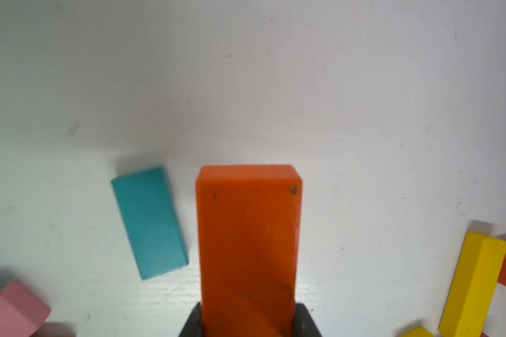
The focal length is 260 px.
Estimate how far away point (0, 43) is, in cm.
13.7
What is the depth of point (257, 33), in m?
0.16
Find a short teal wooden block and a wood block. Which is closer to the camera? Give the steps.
Short teal wooden block: at (140, 188), depth: about 14.8 cm
Wood block: at (483, 249), depth: about 20.9 cm
Compare the depths: 14.8 < 20.9
Closer: short teal wooden block
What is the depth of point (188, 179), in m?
0.17
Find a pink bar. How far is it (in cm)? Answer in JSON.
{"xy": [13, 314], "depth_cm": 14.3}
